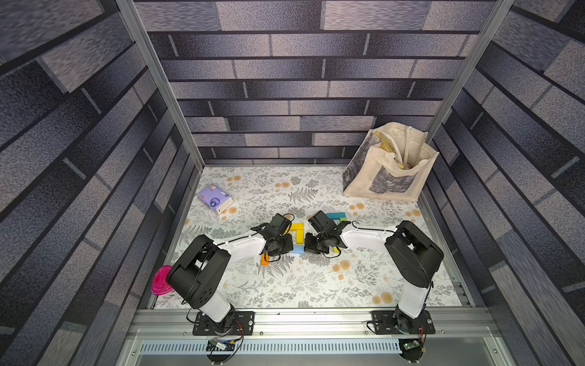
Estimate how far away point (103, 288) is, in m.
0.635
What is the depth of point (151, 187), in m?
0.852
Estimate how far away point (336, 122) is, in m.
1.077
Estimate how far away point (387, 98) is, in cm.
97.9
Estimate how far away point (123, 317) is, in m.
0.716
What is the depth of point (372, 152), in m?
0.905
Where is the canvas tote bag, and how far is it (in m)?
(393, 161), 0.875 m
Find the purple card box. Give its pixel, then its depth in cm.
(215, 199), 101.4 cm
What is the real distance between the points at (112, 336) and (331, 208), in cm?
90.0
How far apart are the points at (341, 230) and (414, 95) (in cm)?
71.0
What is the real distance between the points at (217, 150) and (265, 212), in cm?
45.2
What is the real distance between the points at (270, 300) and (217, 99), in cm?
85.0
